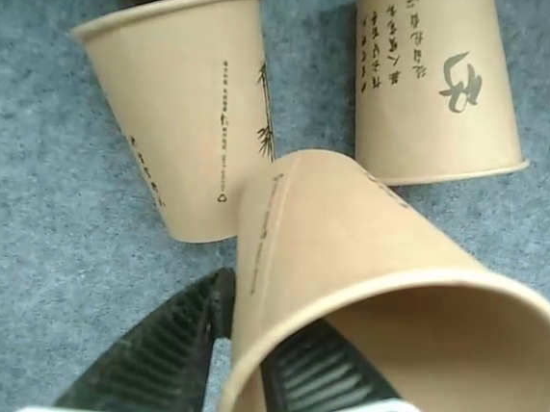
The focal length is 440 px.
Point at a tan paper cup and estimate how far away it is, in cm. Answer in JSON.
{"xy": [178, 62], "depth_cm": 14.7}
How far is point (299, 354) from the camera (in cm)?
9.4
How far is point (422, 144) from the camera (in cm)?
17.7
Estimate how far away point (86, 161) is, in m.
0.225
